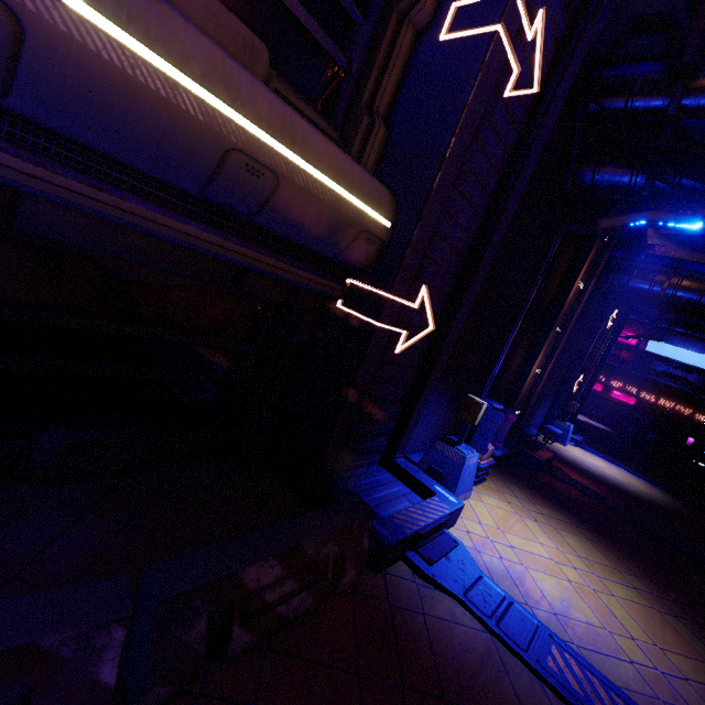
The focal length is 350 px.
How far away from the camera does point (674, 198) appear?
7.23 metres

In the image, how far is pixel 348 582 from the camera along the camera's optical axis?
4.08 metres

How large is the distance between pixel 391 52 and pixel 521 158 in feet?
9.01

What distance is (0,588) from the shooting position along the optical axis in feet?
9.26

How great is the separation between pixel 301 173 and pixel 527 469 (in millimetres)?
11120

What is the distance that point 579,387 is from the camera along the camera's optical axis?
2006 centimetres

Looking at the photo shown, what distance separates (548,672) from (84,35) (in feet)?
23.2

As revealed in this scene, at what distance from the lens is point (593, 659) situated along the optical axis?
14.9 ft

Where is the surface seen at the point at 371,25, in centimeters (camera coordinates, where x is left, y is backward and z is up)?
(-26, -474, 439)

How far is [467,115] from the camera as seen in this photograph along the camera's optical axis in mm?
4465

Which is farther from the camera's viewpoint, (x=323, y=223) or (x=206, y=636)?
(x=323, y=223)

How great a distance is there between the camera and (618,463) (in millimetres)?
17734

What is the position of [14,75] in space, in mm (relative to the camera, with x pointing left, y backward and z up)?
(2108, -2201, 1730)

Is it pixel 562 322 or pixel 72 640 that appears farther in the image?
pixel 562 322

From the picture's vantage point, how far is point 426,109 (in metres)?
4.77

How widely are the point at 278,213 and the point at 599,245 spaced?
12782mm

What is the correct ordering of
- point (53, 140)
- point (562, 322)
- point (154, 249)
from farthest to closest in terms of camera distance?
point (562, 322) → point (154, 249) → point (53, 140)

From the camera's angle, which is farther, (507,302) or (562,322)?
(562,322)

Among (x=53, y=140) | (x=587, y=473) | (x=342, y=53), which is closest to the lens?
(x=53, y=140)

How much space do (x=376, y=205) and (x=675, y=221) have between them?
4.78 meters

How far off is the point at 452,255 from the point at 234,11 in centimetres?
415

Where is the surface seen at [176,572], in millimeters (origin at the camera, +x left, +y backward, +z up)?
(1277, -2562, -1598)

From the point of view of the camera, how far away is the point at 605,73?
6676mm
